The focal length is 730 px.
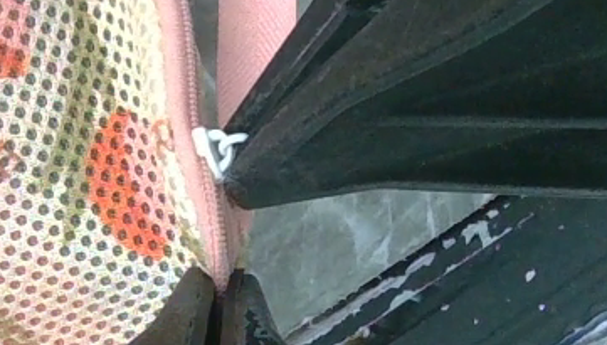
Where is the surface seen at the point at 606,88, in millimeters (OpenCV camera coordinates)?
(45, -13, 113)

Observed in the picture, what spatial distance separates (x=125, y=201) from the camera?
0.490 feet

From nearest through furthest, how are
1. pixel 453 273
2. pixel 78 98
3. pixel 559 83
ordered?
pixel 559 83
pixel 78 98
pixel 453 273

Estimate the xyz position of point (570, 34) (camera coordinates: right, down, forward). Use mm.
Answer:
(38, -20, 108)

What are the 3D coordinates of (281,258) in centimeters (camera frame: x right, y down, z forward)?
(-0.7, 2.7, 22.6)

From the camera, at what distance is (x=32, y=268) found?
0.148m

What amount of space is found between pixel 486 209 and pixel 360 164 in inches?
4.80

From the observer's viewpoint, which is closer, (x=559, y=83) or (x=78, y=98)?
(x=559, y=83)

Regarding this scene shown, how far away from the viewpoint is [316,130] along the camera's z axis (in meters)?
0.121

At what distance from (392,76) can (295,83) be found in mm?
25

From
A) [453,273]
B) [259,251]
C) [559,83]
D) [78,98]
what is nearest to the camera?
[559,83]

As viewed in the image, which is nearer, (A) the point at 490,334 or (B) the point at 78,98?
(B) the point at 78,98

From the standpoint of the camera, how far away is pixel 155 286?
0.152 meters

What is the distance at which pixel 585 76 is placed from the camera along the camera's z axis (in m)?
0.114

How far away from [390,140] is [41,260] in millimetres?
76

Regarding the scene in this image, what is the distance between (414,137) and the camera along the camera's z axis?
5.08 inches

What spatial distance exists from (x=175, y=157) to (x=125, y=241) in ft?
0.070

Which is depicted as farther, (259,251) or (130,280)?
(259,251)

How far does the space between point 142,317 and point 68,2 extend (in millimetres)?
67

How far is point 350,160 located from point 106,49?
56 millimetres

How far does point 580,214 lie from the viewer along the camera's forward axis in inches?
9.99

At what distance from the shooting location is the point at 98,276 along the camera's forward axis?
0.494ft

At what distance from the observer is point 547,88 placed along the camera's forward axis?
0.116 m
